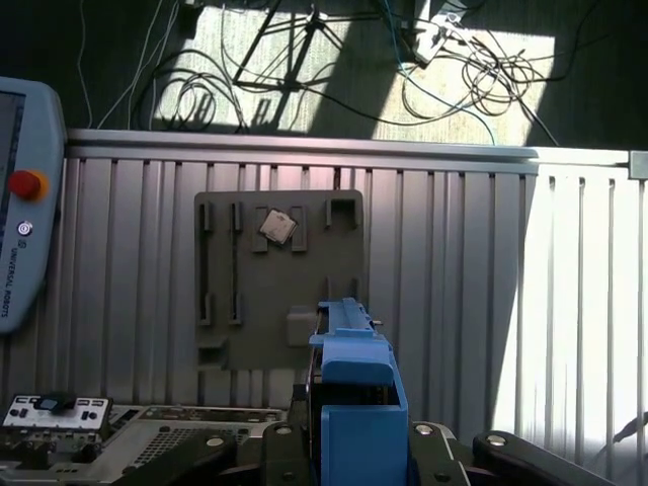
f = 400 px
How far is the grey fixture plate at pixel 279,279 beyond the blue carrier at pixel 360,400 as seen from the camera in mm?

374 mm

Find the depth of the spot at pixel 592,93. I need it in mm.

1386 mm

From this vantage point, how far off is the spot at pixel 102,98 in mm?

1340 mm

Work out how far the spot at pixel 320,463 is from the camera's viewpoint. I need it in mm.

105 mm

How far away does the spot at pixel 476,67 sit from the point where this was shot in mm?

1376 mm

